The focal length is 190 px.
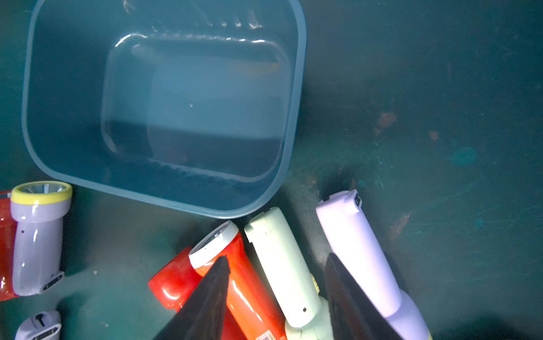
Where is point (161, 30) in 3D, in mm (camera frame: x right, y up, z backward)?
(-124, 143, -217)

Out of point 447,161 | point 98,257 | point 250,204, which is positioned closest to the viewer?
point 250,204

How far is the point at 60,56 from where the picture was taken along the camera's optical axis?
0.617 feet

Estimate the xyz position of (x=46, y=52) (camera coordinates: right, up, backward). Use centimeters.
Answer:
(-21.1, 9.8, -17.8)

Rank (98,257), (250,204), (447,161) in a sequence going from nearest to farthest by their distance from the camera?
(250,204) → (447,161) → (98,257)

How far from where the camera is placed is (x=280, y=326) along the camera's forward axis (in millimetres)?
177

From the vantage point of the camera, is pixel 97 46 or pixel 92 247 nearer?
pixel 97 46

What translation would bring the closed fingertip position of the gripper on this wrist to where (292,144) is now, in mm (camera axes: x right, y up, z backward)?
(11, 64, -39)

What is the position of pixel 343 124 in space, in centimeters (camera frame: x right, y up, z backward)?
(7.1, 3.6, -18.3)

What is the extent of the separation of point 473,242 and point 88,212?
0.414 m

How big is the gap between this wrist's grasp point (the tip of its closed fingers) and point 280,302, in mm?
94

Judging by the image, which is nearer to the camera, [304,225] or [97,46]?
[304,225]

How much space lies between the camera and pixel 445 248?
17.0 cm

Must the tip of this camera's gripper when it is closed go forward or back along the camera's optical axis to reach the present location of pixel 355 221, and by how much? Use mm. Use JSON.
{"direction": "forward", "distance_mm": 60}

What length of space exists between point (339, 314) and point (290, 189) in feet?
0.393

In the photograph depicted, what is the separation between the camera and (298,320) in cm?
15.8

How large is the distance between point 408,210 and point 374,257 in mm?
58

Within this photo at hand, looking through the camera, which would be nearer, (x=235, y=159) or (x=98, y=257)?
(x=235, y=159)

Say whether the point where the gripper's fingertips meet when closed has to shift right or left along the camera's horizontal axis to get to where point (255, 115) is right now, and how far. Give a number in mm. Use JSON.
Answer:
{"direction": "left", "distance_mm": 20}

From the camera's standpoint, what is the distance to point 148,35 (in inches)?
8.68

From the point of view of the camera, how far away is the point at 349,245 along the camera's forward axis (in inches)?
6.05

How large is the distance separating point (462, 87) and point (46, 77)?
383 mm

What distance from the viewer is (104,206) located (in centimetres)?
23.6

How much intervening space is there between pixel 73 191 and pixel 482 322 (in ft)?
1.495

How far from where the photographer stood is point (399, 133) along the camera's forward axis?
0.175 meters

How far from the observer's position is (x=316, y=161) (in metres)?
0.189

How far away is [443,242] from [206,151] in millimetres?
243
